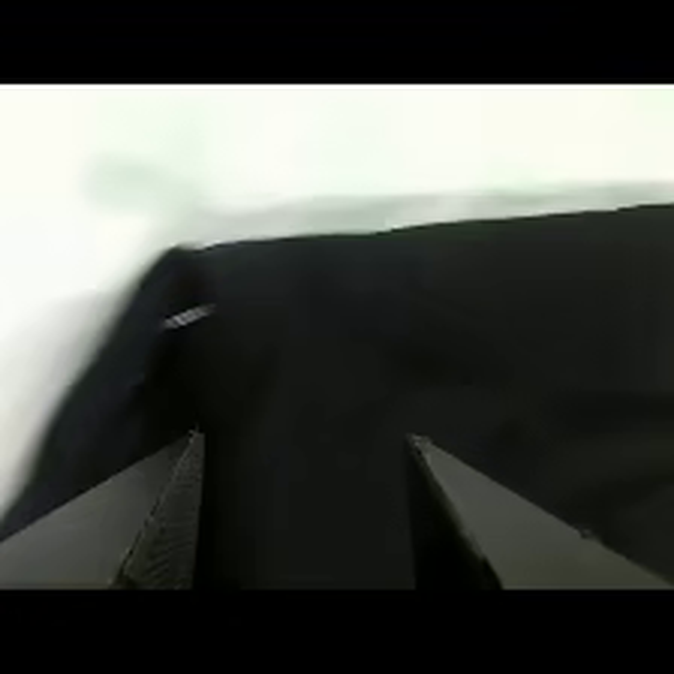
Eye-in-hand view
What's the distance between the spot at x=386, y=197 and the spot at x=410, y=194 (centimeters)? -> 1.2 cm
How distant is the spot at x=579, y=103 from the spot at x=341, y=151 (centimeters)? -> 12.7 cm
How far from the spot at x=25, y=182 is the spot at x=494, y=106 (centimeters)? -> 19.0 cm
